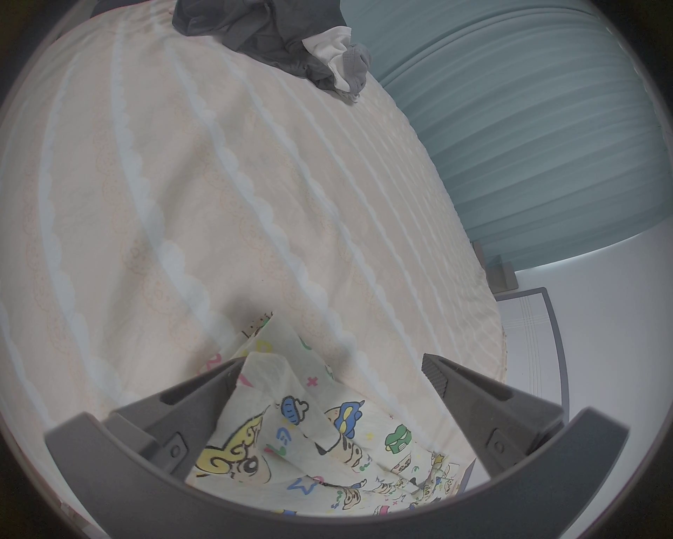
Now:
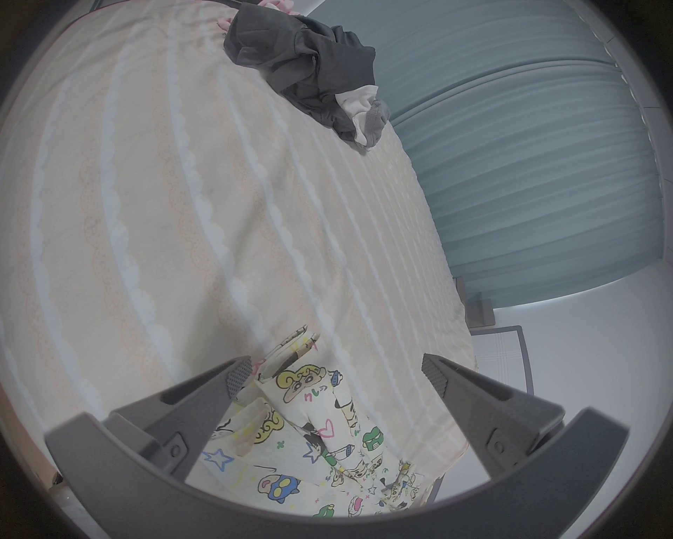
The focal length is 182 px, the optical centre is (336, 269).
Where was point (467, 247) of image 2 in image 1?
[480, 207]
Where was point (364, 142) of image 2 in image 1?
[347, 88]
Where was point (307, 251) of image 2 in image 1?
[276, 199]
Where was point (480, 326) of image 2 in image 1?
[503, 290]
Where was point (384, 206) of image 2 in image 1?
[382, 156]
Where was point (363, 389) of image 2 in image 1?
[380, 380]
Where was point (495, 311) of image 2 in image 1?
[517, 273]
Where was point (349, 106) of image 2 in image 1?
[321, 52]
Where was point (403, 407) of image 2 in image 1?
[433, 392]
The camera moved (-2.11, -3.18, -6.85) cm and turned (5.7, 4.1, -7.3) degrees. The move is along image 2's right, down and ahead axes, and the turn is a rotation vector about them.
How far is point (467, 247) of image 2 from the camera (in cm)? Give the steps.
Match in image 1: (480, 207)
Lens distortion: too large to triangulate
Depth ~ 124.8 cm
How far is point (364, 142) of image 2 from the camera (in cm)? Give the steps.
Match in image 1: (347, 88)
Lens distortion: too large to triangulate
Depth ~ 38.0 cm
